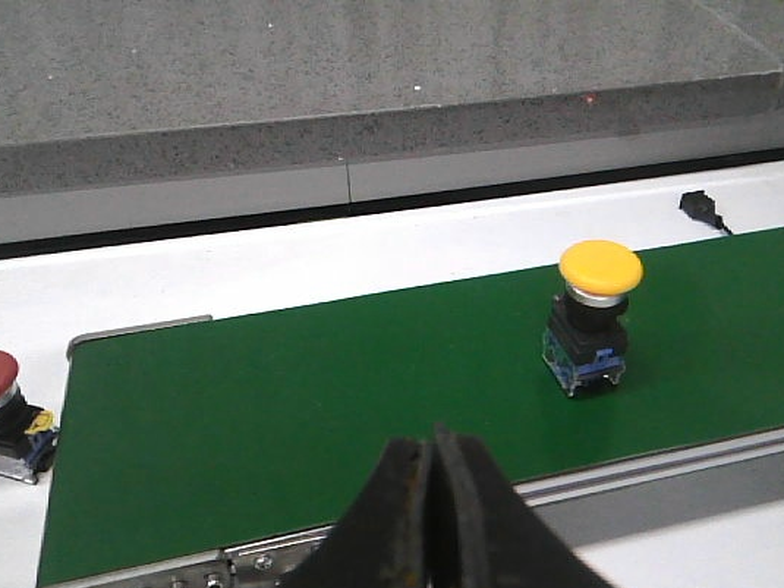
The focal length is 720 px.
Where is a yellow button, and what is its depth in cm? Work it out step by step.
Pixel: (600, 267)
Edge pixels: (560, 268), (642, 268)
Size in pixels = 642 - 560 = 82 px
Actual size ≈ 3.6 cm
Distance from the camera = focal length · actual size / size in pixels = 720 · 3.6 / 82 = 31.6 cm
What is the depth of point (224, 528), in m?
0.318
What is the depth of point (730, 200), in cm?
62.9
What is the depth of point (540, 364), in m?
0.390
